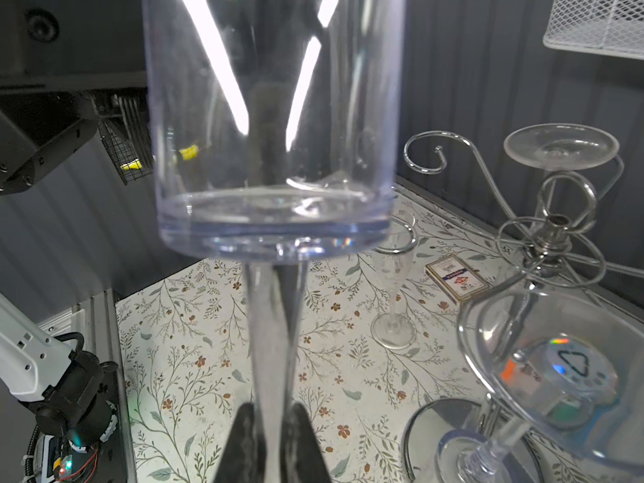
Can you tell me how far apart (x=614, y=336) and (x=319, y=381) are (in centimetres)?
42.6

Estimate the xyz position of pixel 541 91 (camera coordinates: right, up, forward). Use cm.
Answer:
(33.1, 21.8, 58.0)

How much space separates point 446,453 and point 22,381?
0.450m

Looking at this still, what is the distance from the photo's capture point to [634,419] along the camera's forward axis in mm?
145

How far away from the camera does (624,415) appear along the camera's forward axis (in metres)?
0.146

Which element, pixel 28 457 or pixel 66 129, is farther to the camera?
pixel 28 457

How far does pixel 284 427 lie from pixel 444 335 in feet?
1.778

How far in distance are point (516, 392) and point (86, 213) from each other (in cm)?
74.0

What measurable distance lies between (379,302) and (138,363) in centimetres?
43.9

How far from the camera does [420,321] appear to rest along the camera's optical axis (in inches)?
23.59

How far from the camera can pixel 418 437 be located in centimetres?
45.7

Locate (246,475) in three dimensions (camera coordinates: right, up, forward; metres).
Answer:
(-0.015, -0.042, 0.067)

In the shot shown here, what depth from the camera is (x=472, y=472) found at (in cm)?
22.1

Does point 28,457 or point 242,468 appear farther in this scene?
point 28,457

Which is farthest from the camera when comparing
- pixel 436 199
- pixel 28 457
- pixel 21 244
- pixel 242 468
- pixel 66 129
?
pixel 436 199

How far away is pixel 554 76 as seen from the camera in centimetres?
55.6

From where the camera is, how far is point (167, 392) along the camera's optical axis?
0.546 metres

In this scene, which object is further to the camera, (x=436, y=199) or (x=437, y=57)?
(x=436, y=199)

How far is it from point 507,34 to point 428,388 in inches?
20.41

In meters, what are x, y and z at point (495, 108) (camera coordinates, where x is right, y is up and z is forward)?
(0.299, 0.220, 0.653)

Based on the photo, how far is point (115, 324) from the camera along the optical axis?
0.659 meters

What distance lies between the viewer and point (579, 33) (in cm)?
39.1

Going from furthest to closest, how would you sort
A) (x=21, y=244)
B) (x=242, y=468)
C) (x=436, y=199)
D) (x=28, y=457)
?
1. (x=436, y=199)
2. (x=21, y=244)
3. (x=28, y=457)
4. (x=242, y=468)
